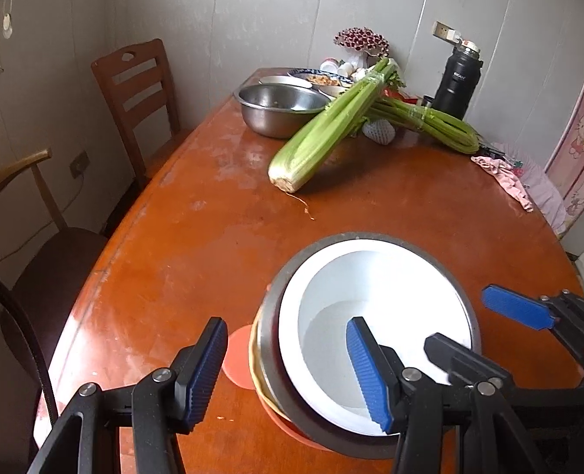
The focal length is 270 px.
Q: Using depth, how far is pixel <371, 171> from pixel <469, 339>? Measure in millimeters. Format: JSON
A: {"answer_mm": 323}
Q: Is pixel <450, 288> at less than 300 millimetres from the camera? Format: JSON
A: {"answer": true}
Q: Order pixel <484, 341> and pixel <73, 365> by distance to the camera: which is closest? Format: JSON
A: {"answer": "pixel <73, 365>"}
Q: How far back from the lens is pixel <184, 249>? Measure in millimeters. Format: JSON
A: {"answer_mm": 249}
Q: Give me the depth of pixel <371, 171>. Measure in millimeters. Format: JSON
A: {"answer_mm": 396}
